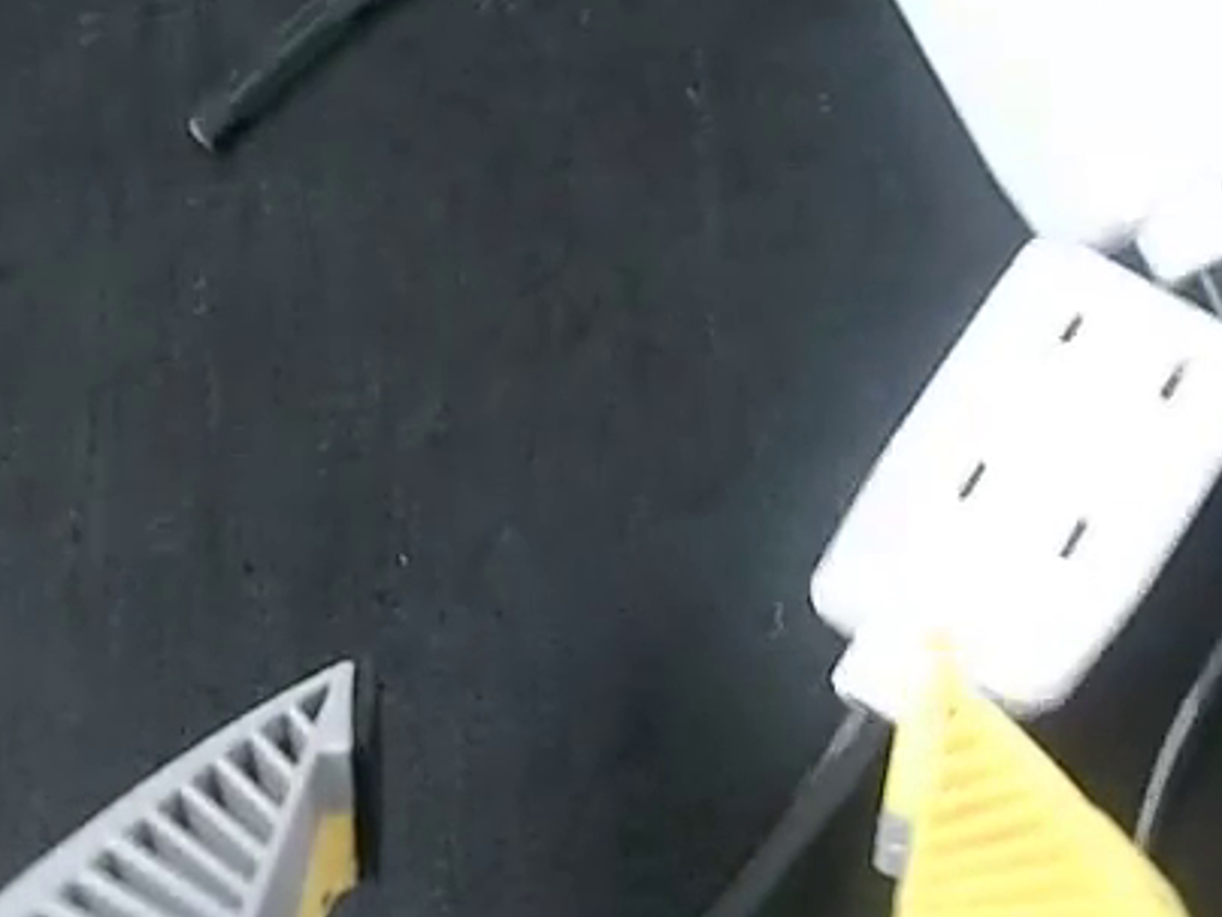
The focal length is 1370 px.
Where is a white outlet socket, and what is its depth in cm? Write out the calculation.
Pixel: (1048, 491)
Edges: (888, 719), (1164, 289)
Apparent size = sqrt((1164 - 888)^2 + (719 - 289)^2) = 511 px
Real size: about 5.8 cm
Distance = focal length * real size / apparent size = 1370 * 5.8 / 511 = 15.5 cm
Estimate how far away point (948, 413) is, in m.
0.156
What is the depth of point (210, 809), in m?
0.107
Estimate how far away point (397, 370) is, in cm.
18.5
